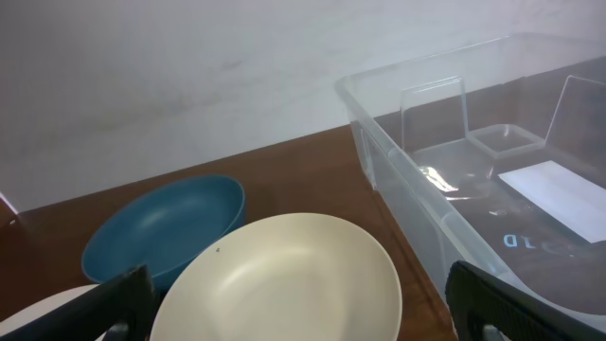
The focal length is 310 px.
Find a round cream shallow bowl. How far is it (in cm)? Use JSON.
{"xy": [294, 280], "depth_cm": 31.4}
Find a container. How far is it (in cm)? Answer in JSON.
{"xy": [478, 116], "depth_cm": 46.7}
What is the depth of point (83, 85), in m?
0.522
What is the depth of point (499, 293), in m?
0.072
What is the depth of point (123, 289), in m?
0.080
